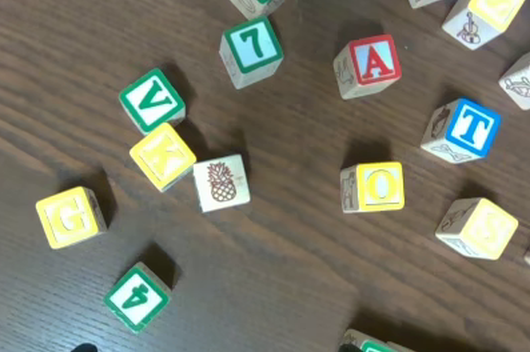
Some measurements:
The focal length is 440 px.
Operator: Drawing a vertical line through the red-edged cube at 367,70, how many of the block at 68,210 and the red-edged cube at 367,70 lie strictly to its left in the picture: none or one?
Robot: one
Operator: A scanner reads this picture one horizontal line at a time, beginning with the bottom line. Which of the yellow cube at 163,156 or the red-edged cube at 367,70 does it reach first?
Robot: the yellow cube
Operator: To line the yellow cube at 163,156 up horizontally with the block at 68,210 in the image, which way should it slide, left or right?
Robot: left
Operator: Suppose the yellow cube at 163,156 gets flicked horizontally so it leaves the picture as soon as possible. Does it go right or left?
Robot: left
Operator: In a horizontally flipped copy of this photo, which side would the pineapple drawing be on compared with the red-edged cube at 367,70, left or right?
Robot: right
Operator: In standard image coordinates, where y grows downward, which of the pineapple drawing or the red-edged cube at 367,70 has the larger y value?
Robot: the pineapple drawing
